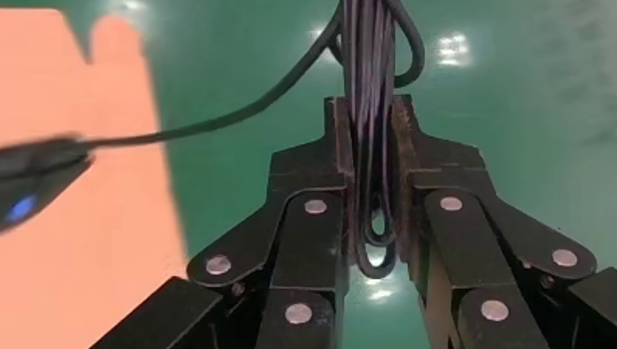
distance from camera to point column 14, row 270 in millimetres? A rough figure will do. Format: JSON

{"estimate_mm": 493}

What distance separates point column 36, row 151 from the camera in millimetres? A rough figure will do. Format: JSON

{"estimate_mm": 508}

At what distance from the camera does point column 6, row 20 appear in millimetres? A rough figure will do. Format: JSON

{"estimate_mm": 509}

What's the depth of point column 124, row 17 in this frame in millimetres? A rough figure will do. Format: JSON

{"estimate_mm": 666}

Estimate depth: point column 27, row 219. Give it in millimetres. A rough figure will do. Format: JSON

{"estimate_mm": 502}

Estimate, in the real 3D scene, the distance from point column 36, row 151 to point column 6, row 20. Give it in millimetres. A rough figure will do. Format: JSON

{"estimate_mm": 102}

i need the depth for point column 118, row 3
Give it in millimetres. A rough figure will do. Format: JSON

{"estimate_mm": 665}

distance camera point column 149, row 107
Give it in millimetres. A rough figure will do. Format: JSON

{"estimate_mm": 581}

